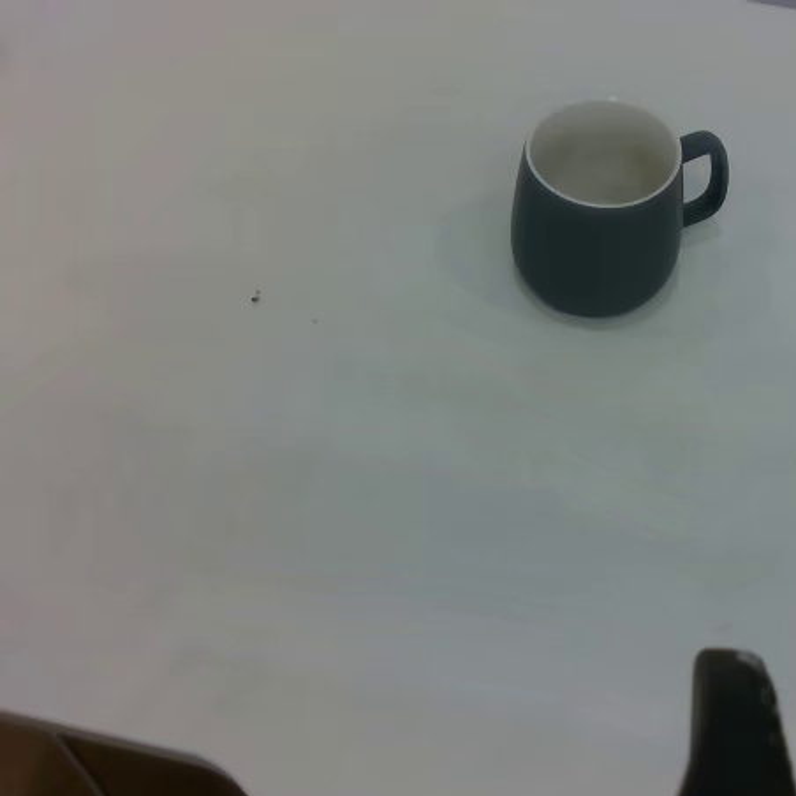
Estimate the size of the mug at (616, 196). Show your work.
Physical span ~ 11.2 cm
Endpoints: (577, 314), (644, 112)
Span in pixels = sqrt((644 - 577)**2 + (314 - 112)**2) = 213 px
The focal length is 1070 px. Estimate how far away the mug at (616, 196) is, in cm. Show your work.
Distance = focal length * physical span / span in pixels = 1070 * 11.2 / 213 = 56.3 cm
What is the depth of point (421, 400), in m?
0.560
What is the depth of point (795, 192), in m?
0.647
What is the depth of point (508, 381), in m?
0.568
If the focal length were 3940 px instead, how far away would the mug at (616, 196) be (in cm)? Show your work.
Distance = focal length * physical span / span in pixels = 3940 * 11.2 / 213 = 207.2 cm
